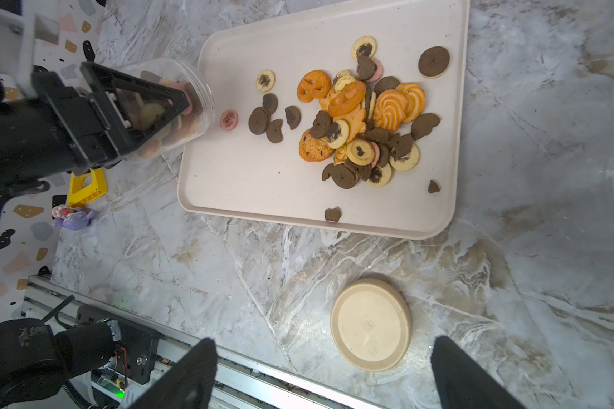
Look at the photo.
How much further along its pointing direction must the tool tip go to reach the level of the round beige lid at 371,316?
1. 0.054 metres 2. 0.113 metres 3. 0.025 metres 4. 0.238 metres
2
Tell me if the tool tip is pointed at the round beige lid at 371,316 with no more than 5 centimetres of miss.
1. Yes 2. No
2
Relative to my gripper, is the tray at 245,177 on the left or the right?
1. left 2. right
1
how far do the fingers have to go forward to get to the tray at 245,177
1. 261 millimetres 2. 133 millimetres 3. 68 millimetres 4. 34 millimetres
1
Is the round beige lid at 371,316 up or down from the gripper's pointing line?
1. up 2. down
2
